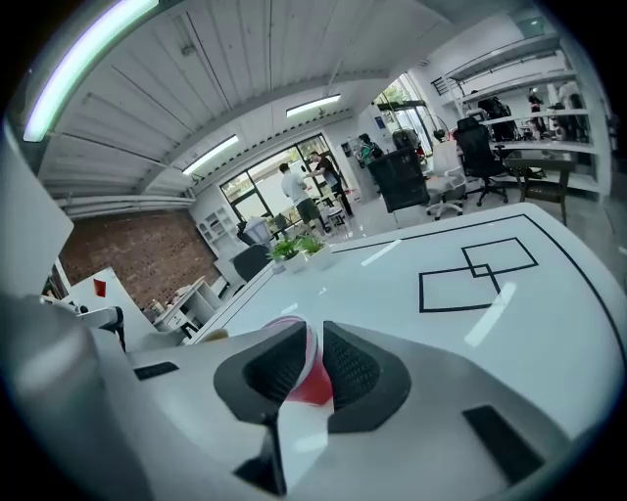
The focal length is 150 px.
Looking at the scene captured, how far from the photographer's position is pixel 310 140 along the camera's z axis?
3.94 meters

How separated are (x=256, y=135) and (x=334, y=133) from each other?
2.24 meters

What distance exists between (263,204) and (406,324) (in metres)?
4.64

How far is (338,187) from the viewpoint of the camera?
10.203 feet

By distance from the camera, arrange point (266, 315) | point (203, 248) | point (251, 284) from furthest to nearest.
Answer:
1. point (203, 248)
2. point (251, 284)
3. point (266, 315)

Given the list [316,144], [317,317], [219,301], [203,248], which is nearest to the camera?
[317,317]

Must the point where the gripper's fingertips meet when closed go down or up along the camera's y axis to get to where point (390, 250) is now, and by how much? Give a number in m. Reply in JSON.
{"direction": "up", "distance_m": 0.054}

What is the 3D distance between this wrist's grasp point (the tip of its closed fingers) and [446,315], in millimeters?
149

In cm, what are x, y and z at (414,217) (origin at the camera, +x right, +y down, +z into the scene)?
(150.2, -49.0, 194.6)

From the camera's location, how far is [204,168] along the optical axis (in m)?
2.96

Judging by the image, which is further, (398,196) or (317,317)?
(398,196)

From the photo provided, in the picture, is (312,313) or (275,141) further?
(275,141)

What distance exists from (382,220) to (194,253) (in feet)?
13.97

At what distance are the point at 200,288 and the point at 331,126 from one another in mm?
5222

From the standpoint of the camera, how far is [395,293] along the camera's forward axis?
0.19 meters

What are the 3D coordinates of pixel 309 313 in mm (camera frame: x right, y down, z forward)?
(-9, 106, 238)

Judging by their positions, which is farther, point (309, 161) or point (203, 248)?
point (309, 161)

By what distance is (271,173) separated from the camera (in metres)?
4.02

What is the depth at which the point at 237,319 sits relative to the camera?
1.069 feet

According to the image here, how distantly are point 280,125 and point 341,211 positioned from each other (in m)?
2.80

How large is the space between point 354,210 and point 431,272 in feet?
12.94

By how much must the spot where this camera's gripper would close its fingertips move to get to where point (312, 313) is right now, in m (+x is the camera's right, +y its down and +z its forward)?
(0.003, 0.052, 0.128)

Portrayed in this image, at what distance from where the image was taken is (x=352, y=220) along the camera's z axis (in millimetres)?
3253

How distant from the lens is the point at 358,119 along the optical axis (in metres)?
3.63

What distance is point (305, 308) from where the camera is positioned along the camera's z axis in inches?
9.93

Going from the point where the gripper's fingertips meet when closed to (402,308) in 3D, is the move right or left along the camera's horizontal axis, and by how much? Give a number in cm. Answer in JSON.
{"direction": "right", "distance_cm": 11.5}

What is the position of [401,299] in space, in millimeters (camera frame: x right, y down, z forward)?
(112, 64, 171)
